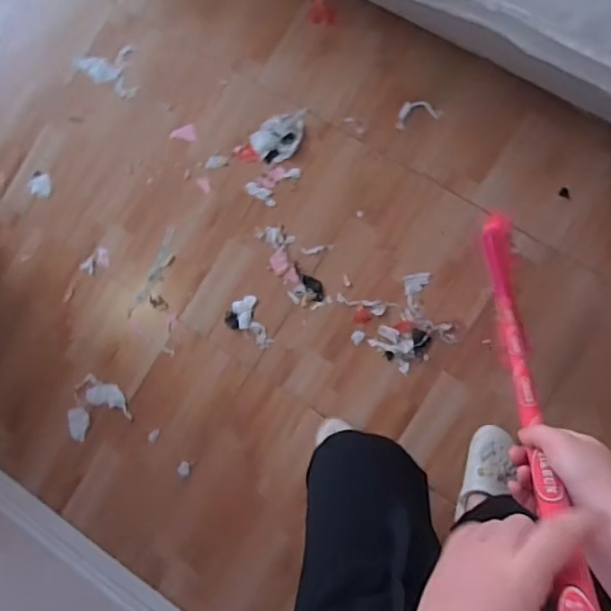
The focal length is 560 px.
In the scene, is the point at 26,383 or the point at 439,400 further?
the point at 26,383

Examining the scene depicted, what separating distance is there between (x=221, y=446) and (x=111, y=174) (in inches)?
28.43

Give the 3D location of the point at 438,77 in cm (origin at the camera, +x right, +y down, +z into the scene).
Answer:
(30.2, -51.6, 125.8)

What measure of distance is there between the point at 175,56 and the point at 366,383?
3.032ft

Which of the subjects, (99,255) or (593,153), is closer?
(593,153)

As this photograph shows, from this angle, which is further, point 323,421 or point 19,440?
point 19,440

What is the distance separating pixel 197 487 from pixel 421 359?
2.010 ft

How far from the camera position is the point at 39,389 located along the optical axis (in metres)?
1.38

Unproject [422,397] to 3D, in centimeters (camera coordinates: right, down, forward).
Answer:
(26.4, 20.7, 125.1)

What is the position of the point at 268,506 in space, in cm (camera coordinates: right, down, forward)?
(-8.6, 46.5, 128.7)

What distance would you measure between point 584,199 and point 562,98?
8.92 inches

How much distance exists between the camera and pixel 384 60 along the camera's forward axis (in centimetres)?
127.6

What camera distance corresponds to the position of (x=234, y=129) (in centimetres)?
133.6

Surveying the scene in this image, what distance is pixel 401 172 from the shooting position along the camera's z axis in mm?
1271

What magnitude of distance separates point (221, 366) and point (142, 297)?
0.853ft

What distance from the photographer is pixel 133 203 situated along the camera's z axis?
136.9cm

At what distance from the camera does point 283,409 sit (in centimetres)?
129.3

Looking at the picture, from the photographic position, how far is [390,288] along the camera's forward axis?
1.27 m

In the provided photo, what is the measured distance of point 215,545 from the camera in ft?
4.29

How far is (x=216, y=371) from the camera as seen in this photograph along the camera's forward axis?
133.7 centimetres

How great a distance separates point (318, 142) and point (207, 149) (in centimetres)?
27.2
